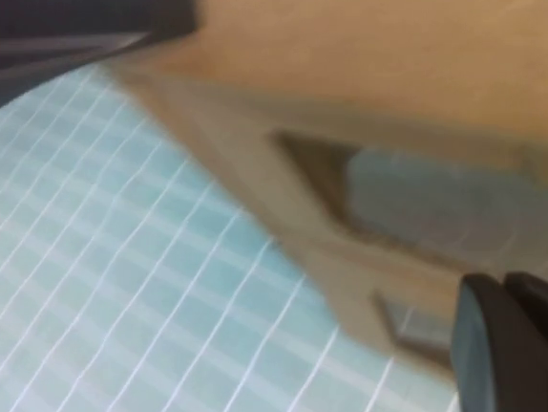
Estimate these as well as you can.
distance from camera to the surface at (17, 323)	59 cm
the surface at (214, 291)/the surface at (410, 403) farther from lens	The surface at (214, 291)
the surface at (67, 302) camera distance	57 cm
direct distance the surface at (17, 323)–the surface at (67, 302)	6 cm
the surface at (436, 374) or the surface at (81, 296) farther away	The surface at (81, 296)
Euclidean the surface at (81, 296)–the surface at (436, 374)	35 cm
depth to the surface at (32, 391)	53 cm
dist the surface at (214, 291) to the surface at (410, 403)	19 cm
